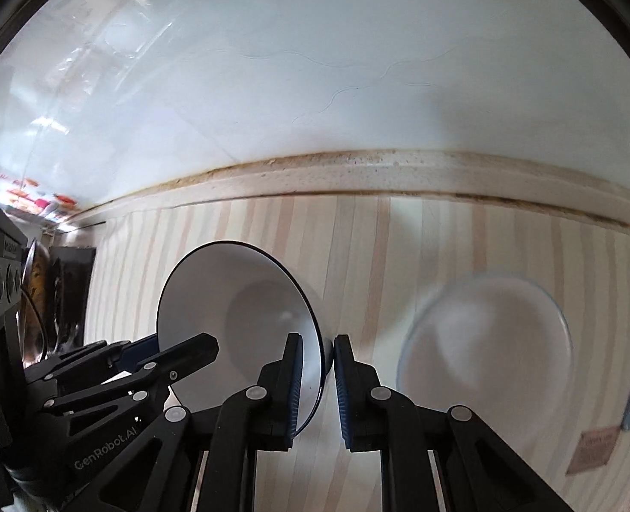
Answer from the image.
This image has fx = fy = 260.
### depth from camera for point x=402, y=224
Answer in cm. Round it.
Its depth is about 21 cm.

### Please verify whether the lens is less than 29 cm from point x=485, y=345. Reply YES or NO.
YES

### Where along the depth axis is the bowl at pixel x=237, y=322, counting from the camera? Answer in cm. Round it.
Approximately 16 cm.

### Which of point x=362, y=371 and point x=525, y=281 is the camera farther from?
Point x=525, y=281, by depth.

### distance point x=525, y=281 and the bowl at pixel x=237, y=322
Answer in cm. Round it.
22 cm

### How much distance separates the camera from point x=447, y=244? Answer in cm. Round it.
I'd estimate 19 cm.

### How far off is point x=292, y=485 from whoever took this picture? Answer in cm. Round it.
Close to 18 cm.

